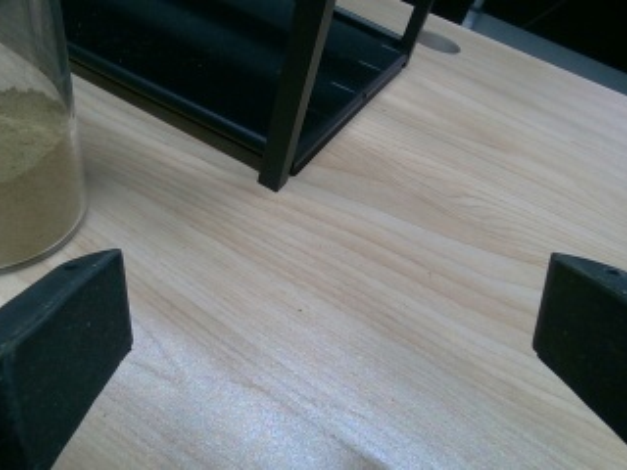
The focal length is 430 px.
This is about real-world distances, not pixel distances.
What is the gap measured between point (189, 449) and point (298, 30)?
0.244 ft

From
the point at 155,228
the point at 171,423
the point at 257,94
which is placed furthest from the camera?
the point at 257,94

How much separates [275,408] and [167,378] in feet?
0.060

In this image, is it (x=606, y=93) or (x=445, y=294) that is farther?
(x=606, y=93)

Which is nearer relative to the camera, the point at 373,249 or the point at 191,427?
the point at 191,427

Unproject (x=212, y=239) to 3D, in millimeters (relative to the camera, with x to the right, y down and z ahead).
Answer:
(-22, 1, 91)

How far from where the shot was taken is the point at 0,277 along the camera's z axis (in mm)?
73

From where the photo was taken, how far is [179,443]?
0.062 m

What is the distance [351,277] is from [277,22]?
125 millimetres

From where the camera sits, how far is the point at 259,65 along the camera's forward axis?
140 mm

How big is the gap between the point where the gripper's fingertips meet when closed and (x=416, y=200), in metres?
0.031

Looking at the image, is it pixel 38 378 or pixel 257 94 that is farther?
pixel 257 94

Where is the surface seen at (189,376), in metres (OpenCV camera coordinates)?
(-0.021, 0.023, 0.069)

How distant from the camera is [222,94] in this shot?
0.395ft

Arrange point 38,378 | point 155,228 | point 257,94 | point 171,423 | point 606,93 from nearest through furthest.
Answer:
point 38,378 < point 171,423 < point 155,228 < point 257,94 < point 606,93

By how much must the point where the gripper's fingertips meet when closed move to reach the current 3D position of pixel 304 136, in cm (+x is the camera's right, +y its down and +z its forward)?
(-0.6, -3.3, 0.2)

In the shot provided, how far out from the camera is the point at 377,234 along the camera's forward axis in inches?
4.21

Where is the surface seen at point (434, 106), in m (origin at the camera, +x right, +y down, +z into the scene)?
(0.047, -0.051, 0.170)

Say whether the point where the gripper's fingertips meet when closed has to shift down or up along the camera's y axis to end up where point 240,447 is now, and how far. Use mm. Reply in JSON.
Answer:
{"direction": "down", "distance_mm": 26}

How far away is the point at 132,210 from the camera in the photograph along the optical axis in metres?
0.091

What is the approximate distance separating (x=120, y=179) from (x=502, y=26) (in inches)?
49.95

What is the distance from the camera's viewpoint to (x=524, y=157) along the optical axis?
15.9 centimetres

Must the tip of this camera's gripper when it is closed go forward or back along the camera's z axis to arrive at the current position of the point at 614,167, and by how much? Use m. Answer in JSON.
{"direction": "forward", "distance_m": 0.061}

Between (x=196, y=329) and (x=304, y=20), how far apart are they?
0.197 feet

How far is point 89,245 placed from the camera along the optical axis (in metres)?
0.082

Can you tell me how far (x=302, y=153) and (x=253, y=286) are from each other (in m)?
0.042

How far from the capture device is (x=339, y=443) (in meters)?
0.068
